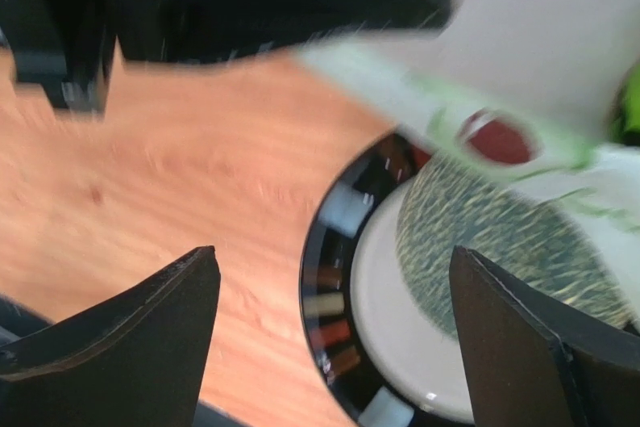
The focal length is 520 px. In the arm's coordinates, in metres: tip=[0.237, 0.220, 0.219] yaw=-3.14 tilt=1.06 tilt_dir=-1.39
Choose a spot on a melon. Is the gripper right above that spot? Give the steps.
Melon: pixel (503, 239)
Spot straight below the gripper: (403, 267)
Offset right in the picture ≈ 0.047 m
Offset up in the picture ≈ 0.011 m
Picture right, in the arm's axes = (cos(yaw), sin(yaw)) = (cos(-3.14), sin(-3.14)) = (-1.000, -0.002)
Picture up, in the arm's axes = (-sin(yaw), cos(yaw)) = (0.002, -1.000)
Move = offset right × picture right + offset up × picture up = 0.047 × (-1.000, -0.002) + 0.011 × (0.002, -1.000) = (-0.047, -0.011) m
Goal = tip + move = (0.237, 0.220) + (-0.047, -0.011) = (0.190, 0.209) m
Distance to move = √((-0.047)² + (-0.011)²) = 0.048 m
Lined up (within 0.02 m)? 0.048 ≥ 0.02, so no
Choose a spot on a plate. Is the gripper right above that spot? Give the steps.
Plate: pixel (333, 263)
Spot straight below the gripper: (403, 267)
Offset right in the picture ≈ -0.062 m
Offset up in the picture ≈ 0.005 m
Picture right, in the arm's axes = (cos(yaw), sin(yaw)) = (cos(-3.14), sin(-3.14)) = (-1.000, -0.002)
Picture up, in the arm's axes = (-sin(yaw), cos(yaw)) = (0.002, -1.000)
Move = offset right × picture right + offset up × picture up = -0.062 × (-1.000, -0.002) + 0.005 × (0.002, -1.000) = (0.062, -0.005) m
Goal = tip + move = (0.237, 0.220) + (0.062, -0.005) = (0.299, 0.215) m
Distance to move = √(0.062² + (-0.005)²) = 0.062 m
Lined up (within 0.02 m)? 0.062 ≥ 0.02, so no
